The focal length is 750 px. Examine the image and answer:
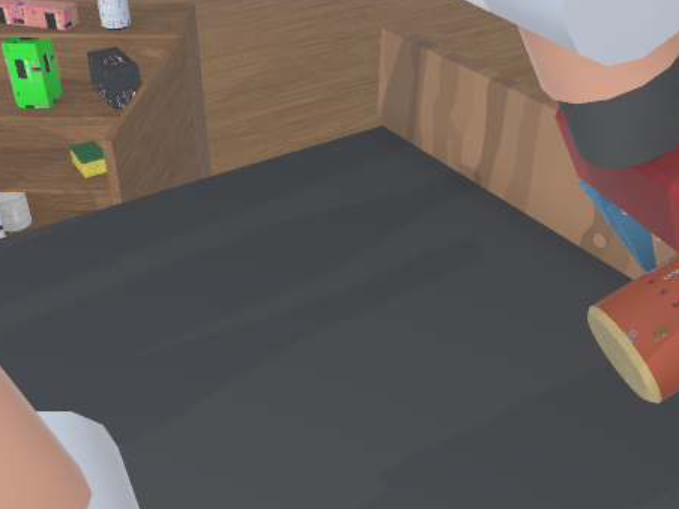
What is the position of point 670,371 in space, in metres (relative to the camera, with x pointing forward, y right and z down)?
(0.466, 0.202, 0.072)

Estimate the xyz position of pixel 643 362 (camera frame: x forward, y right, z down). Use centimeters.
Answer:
(46.4, 18.5, 6.6)

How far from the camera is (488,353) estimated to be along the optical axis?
26.12 inches

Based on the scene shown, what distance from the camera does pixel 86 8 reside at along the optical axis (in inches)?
58.55

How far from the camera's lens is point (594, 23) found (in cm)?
31.9

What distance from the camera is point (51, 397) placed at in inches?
24.02

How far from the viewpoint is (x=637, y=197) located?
0.422 metres

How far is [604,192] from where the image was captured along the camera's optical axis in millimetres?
469

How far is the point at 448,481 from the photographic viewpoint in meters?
0.550

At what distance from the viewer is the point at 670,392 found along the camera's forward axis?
478mm

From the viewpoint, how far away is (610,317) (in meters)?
0.480
